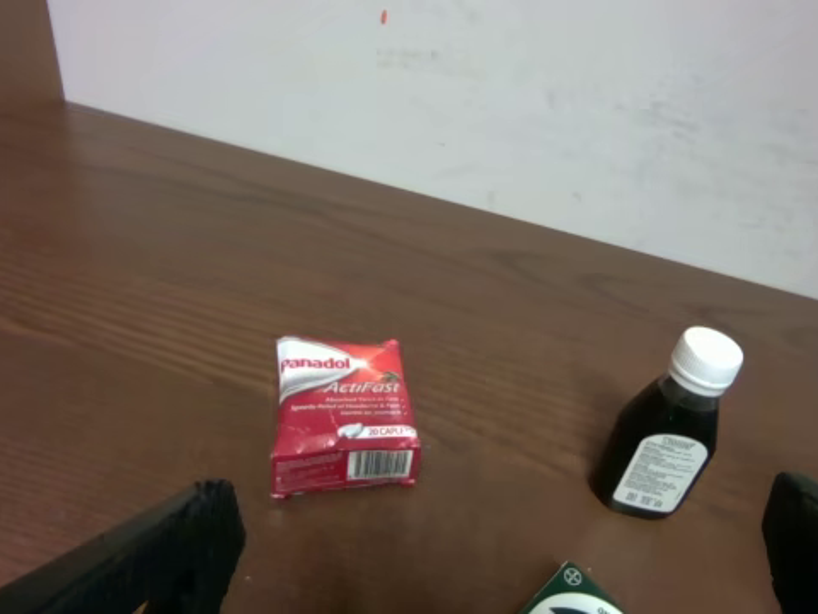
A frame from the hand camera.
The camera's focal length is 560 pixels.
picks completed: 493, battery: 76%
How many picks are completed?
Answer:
493 picks are completed.
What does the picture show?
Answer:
A red Panadol box, a dark bottle with a white cap and part of a green and white item sit on a brown wooden surface, with black gripper fingers at the edges.
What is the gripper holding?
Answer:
Nothing
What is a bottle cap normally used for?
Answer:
It is used to close a bottle so the contents don't spill.
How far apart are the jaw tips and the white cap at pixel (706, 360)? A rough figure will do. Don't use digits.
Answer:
seven inches
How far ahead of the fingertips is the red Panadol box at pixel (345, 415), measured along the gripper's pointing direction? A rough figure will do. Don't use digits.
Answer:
six inches
